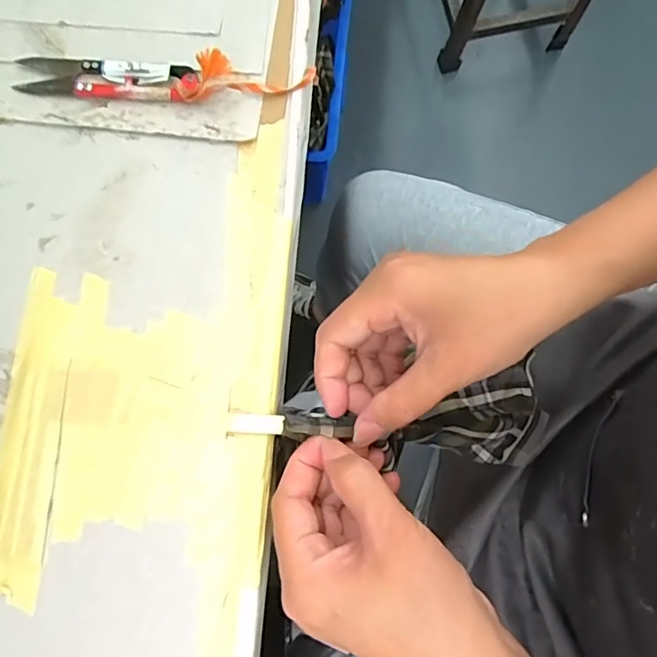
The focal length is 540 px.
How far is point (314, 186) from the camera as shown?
3.347 ft

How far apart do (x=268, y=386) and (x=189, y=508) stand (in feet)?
0.233

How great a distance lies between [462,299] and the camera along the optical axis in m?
0.234

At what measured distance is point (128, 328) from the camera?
279 mm

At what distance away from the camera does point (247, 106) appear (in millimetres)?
303

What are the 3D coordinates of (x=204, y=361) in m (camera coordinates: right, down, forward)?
(-0.065, 0.017, 0.277)

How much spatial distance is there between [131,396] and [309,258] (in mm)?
787

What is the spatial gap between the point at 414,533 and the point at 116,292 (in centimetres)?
19.1

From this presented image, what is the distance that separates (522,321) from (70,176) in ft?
0.821

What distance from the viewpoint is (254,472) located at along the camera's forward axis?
0.871ft

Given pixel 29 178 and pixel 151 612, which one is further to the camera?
pixel 29 178

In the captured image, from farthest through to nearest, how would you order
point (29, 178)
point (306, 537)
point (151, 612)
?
point (29, 178), point (151, 612), point (306, 537)

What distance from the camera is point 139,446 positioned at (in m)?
0.268

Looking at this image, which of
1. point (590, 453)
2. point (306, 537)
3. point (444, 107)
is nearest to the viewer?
point (306, 537)

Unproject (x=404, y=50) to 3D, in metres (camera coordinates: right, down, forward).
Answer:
(0.159, -0.583, 1.134)

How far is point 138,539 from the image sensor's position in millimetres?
259

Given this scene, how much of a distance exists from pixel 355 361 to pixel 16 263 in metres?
0.189

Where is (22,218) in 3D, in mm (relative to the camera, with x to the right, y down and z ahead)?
(-168, -60, 293)

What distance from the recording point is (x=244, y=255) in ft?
0.949

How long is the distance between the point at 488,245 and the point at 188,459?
1.172ft

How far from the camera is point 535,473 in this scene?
0.425m

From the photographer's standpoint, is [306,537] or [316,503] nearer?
[306,537]

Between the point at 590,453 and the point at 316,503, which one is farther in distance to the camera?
the point at 590,453
